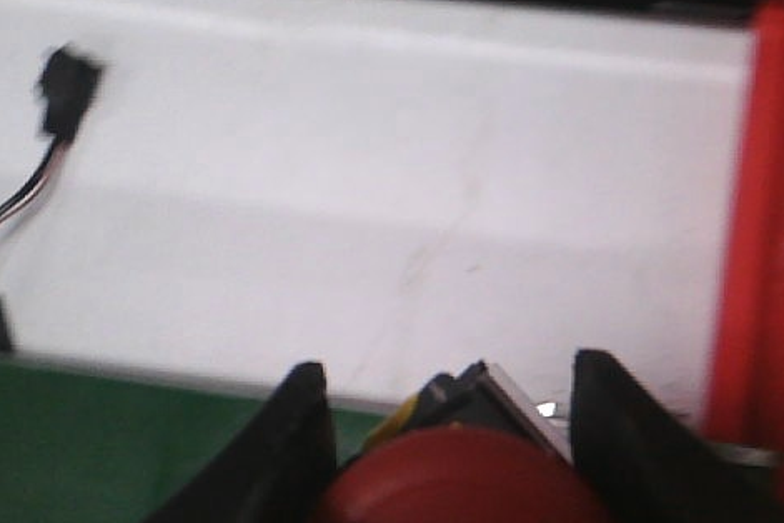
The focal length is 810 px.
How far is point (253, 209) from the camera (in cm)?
35.8
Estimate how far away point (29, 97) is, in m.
0.384
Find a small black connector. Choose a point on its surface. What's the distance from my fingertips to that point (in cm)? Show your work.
Where the fingertips would meet: at (459, 420), depth ≈ 11.7 cm
Small black connector: at (70, 75), depth ≈ 37.2 cm
Ahead = object depth - fingertip depth = 37.2 - 11.7 = 25.5 cm
Right of the fingertips ≈ -17.5 cm
Down from the fingertips ≈ -8.8 cm
Distance = √(ahead² + right² + down²) = √(25.5² + (-17.5)² + (-8.8)²) = 32.2 cm
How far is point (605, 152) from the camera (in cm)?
34.9
